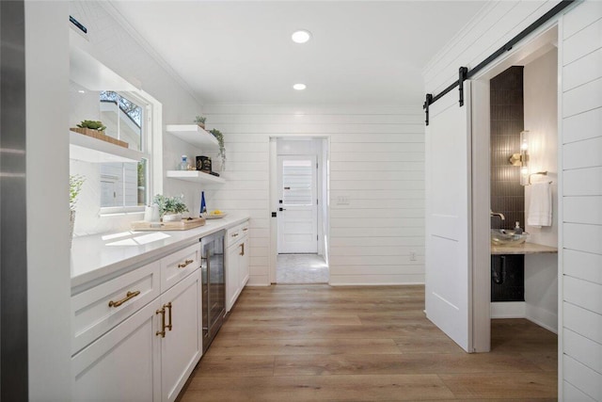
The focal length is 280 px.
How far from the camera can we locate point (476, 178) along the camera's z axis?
218cm

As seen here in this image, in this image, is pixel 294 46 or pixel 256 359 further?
pixel 294 46

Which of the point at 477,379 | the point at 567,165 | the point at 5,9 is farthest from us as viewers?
the point at 477,379

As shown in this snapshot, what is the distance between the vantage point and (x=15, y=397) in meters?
0.55

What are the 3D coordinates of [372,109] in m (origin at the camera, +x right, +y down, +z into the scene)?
(1.01, -1.30, 4.05)

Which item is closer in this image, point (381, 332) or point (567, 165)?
point (567, 165)

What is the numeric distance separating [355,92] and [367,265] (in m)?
2.33

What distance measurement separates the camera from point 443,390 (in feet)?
5.80

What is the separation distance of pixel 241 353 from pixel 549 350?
2401 millimetres

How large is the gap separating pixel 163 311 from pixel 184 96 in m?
2.75

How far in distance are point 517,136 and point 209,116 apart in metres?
3.71

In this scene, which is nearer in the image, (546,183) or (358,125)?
(546,183)

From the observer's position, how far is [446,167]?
2.49m

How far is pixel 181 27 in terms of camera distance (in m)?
2.20

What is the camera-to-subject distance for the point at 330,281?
401cm

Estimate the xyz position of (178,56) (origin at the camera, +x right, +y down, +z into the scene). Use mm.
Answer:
(-1155, -1354, 2664)

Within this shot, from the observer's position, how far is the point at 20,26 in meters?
0.56

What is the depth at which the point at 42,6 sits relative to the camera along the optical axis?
61 centimetres

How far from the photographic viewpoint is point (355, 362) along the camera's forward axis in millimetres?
2055

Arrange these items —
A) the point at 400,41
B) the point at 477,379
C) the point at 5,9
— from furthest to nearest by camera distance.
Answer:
the point at 400,41, the point at 477,379, the point at 5,9

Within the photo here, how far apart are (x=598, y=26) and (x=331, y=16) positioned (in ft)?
4.88

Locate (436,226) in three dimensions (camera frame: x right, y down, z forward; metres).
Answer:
(1.28, 0.24, 2.66)

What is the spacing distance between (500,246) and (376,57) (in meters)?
2.07
